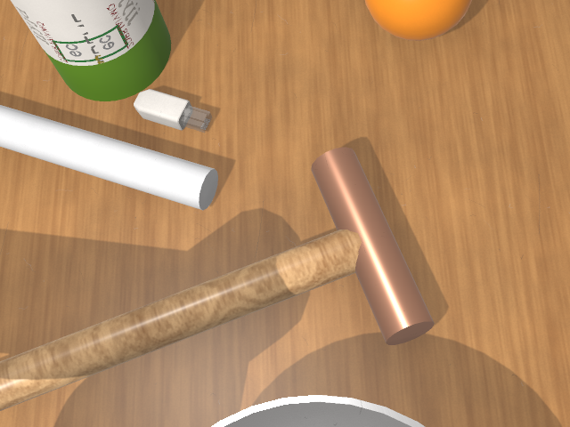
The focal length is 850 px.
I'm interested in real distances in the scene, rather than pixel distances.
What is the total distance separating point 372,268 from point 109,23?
20.2 centimetres

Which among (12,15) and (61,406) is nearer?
(61,406)

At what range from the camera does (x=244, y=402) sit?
0.448 meters

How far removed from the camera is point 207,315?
0.448m

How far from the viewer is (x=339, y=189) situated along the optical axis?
0.464 metres

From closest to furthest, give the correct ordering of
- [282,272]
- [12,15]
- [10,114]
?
[282,272], [10,114], [12,15]

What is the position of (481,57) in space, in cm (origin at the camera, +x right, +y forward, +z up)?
(11.9, 51.7, 9.5)

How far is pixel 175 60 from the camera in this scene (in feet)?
1.795

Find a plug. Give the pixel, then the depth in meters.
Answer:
(171, 111), 0.515 meters

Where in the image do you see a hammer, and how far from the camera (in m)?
[206, 307], 0.447 m

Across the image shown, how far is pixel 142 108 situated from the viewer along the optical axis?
1.704 ft

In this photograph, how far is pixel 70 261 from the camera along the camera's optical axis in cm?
49.6

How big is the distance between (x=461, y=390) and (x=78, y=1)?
0.288 m

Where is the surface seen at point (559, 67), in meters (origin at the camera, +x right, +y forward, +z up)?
(0.163, 0.507, 0.087)

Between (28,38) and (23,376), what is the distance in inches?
9.57

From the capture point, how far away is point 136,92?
540 mm

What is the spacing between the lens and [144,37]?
1.675ft

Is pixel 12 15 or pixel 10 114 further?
pixel 12 15

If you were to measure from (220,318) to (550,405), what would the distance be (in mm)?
174
